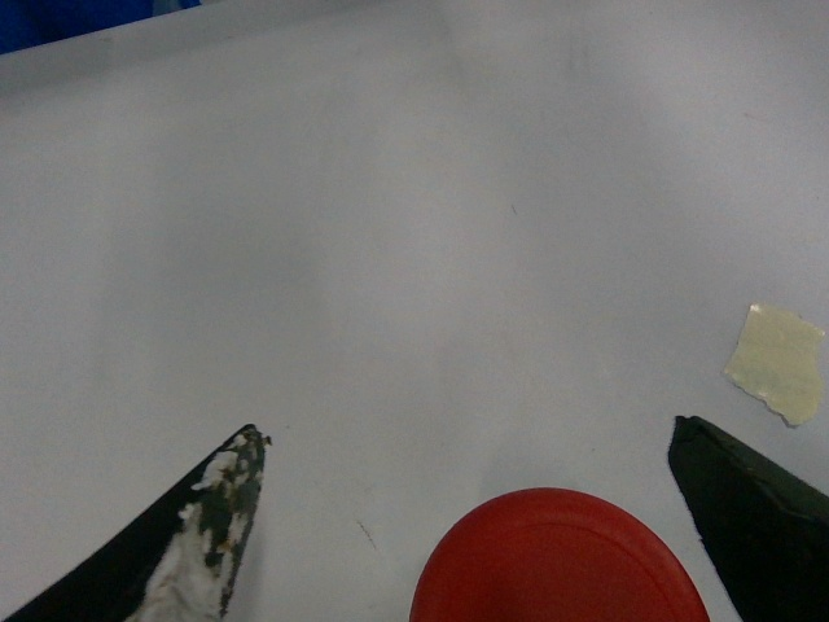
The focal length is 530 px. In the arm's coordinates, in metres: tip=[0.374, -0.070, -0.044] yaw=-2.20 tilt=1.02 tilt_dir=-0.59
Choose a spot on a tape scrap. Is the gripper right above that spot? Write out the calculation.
Tape scrap: pixel (779, 363)
Where the gripper would land: (477, 488)
Gap right in the image ≈ 0.090 m
Gap up in the image ≈ 0.032 m
Image right, in the arm's axes = (cos(yaw), sin(yaw)) = (cos(-2.20), sin(-2.20)) = (-0.589, -0.808)
Image up, in the arm's axes = (-sin(yaw), cos(yaw)) = (0.808, -0.589)
Move = gap right × image right + gap up × image up = 0.090 × (-0.589, -0.808) + 0.032 × (0.808, -0.589) = (-0.027, -0.092) m
New position = tip + move = (0.374, -0.070) + (-0.027, -0.092) = (0.347, -0.162) m
Length of the move = √((-0.027)² + (-0.092)²) = 0.096 m
Lined up (within 0.02 m)? 0.096 ≥ 0.02, so no
